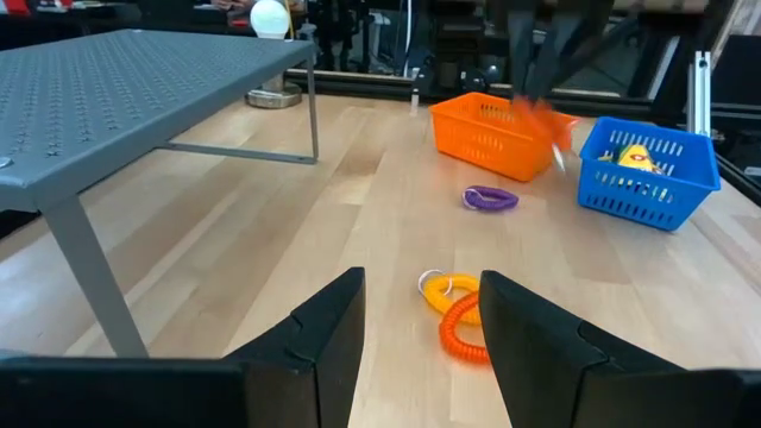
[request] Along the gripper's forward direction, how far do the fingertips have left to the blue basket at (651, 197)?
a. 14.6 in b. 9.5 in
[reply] b. 9.5 in
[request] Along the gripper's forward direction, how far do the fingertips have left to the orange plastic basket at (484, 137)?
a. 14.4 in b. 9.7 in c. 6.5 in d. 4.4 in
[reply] a. 14.4 in
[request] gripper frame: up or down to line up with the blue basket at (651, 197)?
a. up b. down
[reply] b. down
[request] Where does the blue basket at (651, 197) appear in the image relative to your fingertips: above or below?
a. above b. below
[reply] a. above
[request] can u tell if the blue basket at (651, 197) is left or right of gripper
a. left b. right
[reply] b. right
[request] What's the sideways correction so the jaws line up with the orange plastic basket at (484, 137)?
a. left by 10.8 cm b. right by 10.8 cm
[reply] b. right by 10.8 cm
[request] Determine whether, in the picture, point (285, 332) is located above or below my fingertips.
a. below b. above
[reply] a. below
